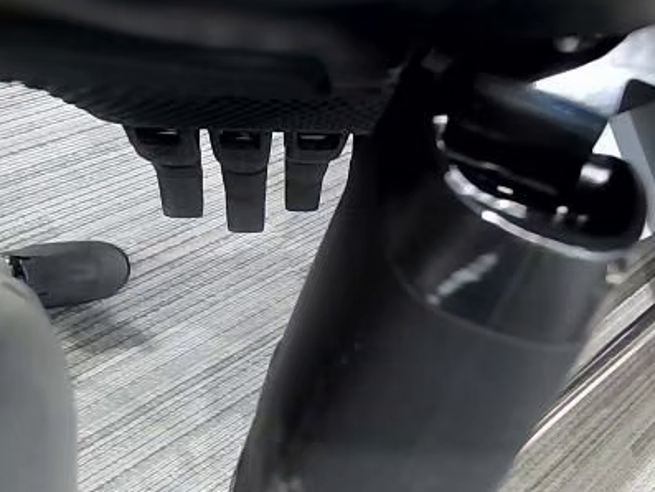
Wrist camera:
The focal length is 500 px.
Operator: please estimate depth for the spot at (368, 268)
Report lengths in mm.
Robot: 63 mm
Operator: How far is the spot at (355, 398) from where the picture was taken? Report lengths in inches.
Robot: 2.7 in
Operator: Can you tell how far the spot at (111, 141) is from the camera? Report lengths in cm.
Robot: 57.2 cm
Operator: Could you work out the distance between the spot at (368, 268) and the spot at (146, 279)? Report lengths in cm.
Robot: 56.1 cm
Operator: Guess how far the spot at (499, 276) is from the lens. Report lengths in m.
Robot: 0.057 m
